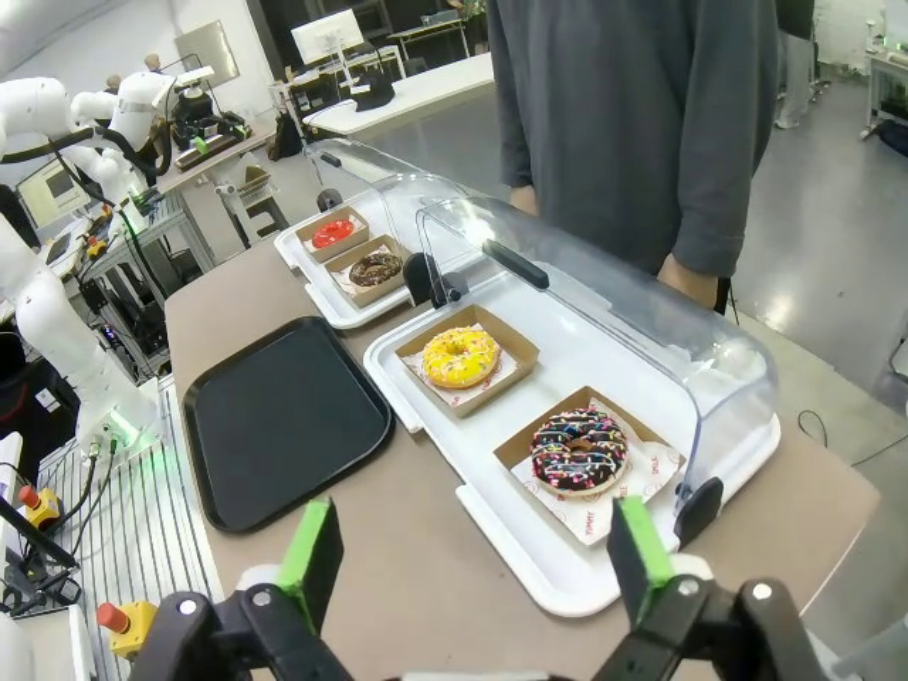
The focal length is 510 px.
A shout from the camera bounces off each object. Which of the sprinkled chocolate donut at [578, 450] or the chocolate-iced donut at [376, 268] sends its echo back slower?
Answer:
The chocolate-iced donut
If a tape measure were stretched from the red-iced donut at [335, 230] to the sprinkled chocolate donut at [578, 450], which way would it unroll in the image, left or right?
Answer:
Right
If the chocolate-iced donut at [376, 268] tows the sprinkled chocolate donut at [578, 450] behind it, which way is the pair heading in the image, right or left?
Answer:
Left
If pixel size alone were used to judge real size, would that method overestimate or underestimate the chocolate-iced donut at [376, 268] relative to the sprinkled chocolate donut at [578, 450]?
Answer:
Underestimate
